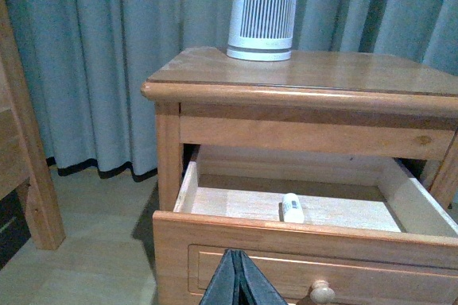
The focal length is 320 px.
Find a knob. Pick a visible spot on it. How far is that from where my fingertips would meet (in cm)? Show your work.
Where the fingertips would meet: pixel (230, 261), depth: about 10.2 cm
Knob: pixel (323, 294), depth: about 32.8 cm
Forward = object depth - fingertip depth = 32.8 - 10.2 = 22.6 cm
Right of the fingertips: about 11.6 cm
Down from the fingertips: about 8.2 cm
Straight-line distance = sqrt(forward^2 + right^2 + down^2) = sqrt(22.6^2 + 11.6^2 + 8.2^2) = 26.7 cm
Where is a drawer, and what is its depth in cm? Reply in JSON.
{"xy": [375, 237], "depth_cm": 30.6}
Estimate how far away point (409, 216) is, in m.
0.466
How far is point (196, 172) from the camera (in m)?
0.542
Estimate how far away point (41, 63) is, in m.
0.946
